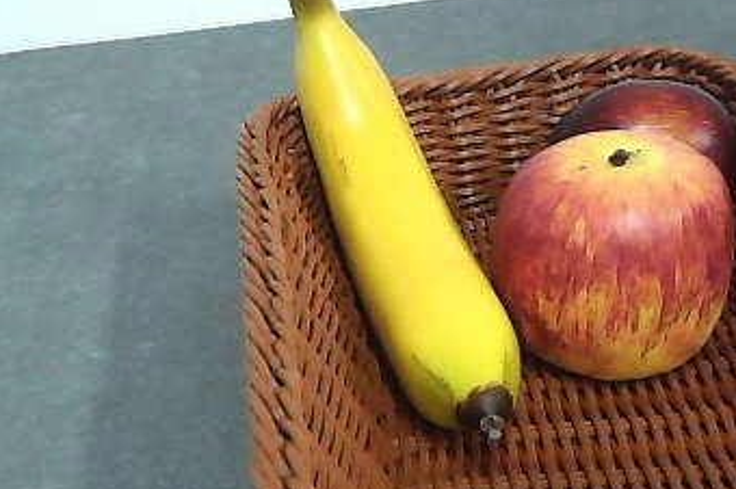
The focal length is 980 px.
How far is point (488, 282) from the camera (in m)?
0.320
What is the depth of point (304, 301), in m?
0.289
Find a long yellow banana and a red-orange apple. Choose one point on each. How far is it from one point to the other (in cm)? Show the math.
Long yellow banana: pixel (440, 321), depth ≈ 27.6 cm
Red-orange apple: pixel (618, 219), depth ≈ 27.7 cm
Difference in the image plane ≈ 5.8 cm
Depth difference = 27.7 − 27.6 = 0.1 cm
Distance = √(difference in the image plane² + depth difference²) = √(5.8² + 0.1²) = 5.8 cm
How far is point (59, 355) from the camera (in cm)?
37.4
